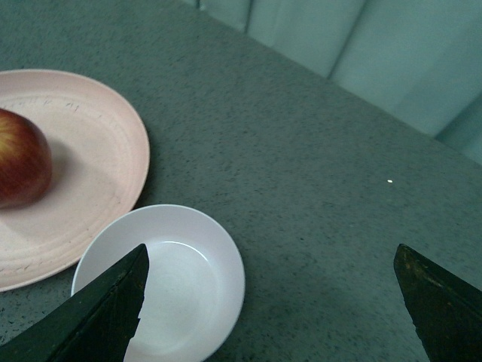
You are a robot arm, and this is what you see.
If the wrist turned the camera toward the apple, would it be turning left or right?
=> Left
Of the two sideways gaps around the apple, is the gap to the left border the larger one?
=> No
